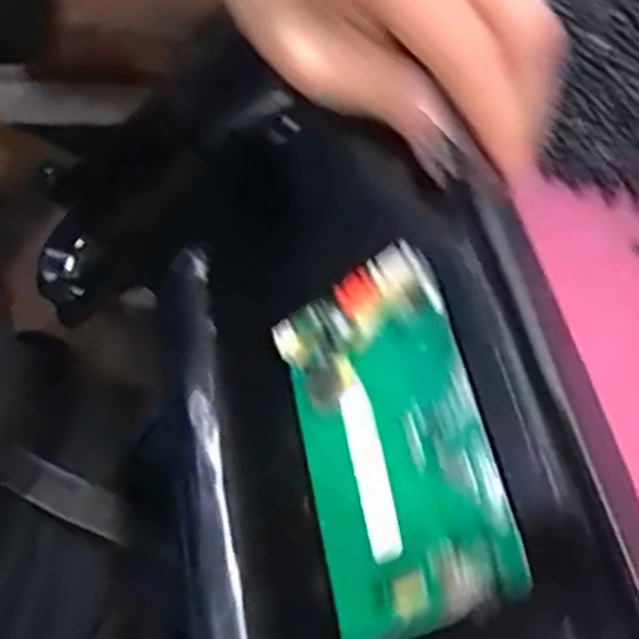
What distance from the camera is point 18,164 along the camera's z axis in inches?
15.67

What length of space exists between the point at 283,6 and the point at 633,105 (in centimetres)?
19.9

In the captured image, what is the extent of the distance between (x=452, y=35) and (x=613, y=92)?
17.8cm

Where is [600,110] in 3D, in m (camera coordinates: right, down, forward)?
(0.126, -0.094, 0.370)

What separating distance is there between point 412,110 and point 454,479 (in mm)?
108

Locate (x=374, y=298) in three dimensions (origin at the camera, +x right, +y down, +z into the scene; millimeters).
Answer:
(18, -7, 270)

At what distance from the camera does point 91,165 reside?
0.395 metres

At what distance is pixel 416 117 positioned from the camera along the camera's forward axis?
245 mm

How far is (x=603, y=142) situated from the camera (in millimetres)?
369

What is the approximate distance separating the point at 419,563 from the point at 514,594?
28 millimetres

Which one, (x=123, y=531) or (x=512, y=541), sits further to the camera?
(x=123, y=531)

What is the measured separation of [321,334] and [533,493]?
9.1 centimetres

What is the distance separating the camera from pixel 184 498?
288 mm

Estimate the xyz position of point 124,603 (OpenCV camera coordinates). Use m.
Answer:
(-0.101, 0.147, 0.428)

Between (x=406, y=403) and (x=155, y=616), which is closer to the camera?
(x=406, y=403)

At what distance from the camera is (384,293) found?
26.8 cm

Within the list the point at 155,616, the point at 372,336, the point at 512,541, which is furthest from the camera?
the point at 155,616

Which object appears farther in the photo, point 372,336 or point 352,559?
point 372,336

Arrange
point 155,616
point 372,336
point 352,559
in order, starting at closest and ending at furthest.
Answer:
point 352,559 → point 372,336 → point 155,616

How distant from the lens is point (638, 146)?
1.216 feet

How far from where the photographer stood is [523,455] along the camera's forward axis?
224 mm

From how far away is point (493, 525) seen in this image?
0.221 meters
